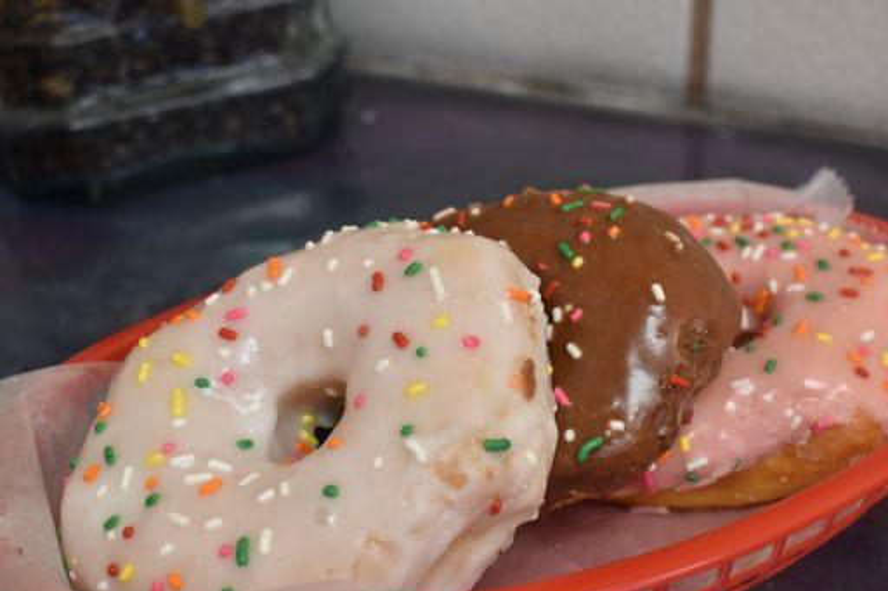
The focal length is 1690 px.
### What's the range from the camera to the perforated basket rim at x=609, y=574? Answer in a sentence.
The perforated basket rim at x=609, y=574 appears at a camera distance of 335 mm.

### Give the depth of the chocolate glazed donut at x=614, y=326 relative to the camera. Answer in a sentence.
From the viewpoint of this photo, the chocolate glazed donut at x=614, y=326 is 369 mm away.

